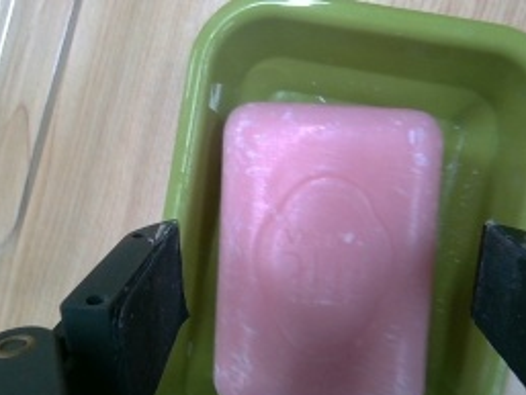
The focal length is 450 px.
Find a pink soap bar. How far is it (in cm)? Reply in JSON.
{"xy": [330, 179], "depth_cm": 10.0}
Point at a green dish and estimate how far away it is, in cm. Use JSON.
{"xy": [312, 52], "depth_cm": 11.8}
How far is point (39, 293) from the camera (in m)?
0.156
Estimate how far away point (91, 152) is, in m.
0.150
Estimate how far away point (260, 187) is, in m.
0.102
